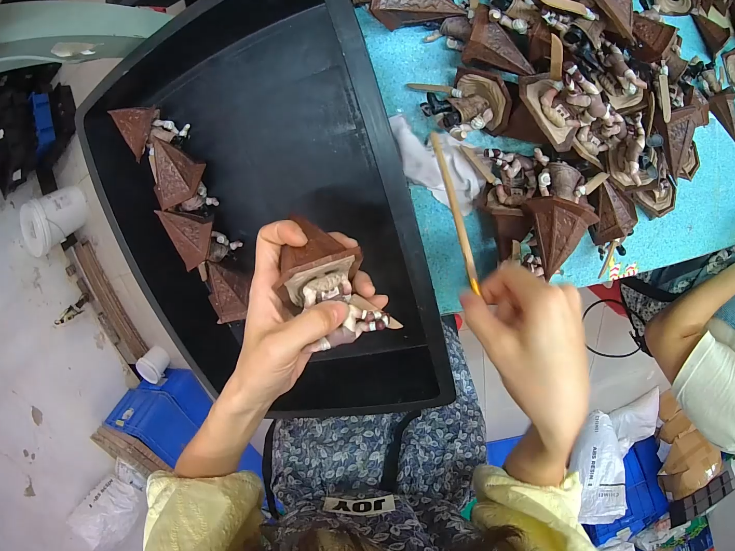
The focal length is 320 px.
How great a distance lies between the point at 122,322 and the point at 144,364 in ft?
0.857

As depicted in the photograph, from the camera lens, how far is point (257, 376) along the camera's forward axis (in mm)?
192

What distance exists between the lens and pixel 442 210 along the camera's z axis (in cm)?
32.1

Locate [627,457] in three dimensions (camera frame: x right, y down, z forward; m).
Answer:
(1.560, 1.097, 1.200)

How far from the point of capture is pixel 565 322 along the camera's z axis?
162 mm

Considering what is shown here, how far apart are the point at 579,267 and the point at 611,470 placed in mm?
1627

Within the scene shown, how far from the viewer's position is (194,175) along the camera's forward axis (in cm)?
28.3

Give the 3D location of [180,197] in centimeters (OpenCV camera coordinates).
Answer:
(-19.0, -7.9, 28.0)

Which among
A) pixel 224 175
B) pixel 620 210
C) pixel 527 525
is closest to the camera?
pixel 527 525

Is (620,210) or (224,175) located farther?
(224,175)

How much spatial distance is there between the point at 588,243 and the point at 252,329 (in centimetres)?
36.4

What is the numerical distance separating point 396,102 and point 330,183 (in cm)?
10.3

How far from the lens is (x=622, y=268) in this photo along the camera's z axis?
317 mm

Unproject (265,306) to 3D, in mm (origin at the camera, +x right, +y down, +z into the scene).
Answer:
(-68, 20, 207)

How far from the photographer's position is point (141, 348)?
4.872 ft

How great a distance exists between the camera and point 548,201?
212mm

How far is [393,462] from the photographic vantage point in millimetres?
387

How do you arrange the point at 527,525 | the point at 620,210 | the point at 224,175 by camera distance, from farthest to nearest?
1. the point at 224,175
2. the point at 620,210
3. the point at 527,525

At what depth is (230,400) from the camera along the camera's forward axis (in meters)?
0.212

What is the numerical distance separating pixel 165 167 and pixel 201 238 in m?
0.085

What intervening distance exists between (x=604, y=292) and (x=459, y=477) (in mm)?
681

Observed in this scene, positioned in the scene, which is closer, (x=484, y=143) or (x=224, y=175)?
(x=484, y=143)
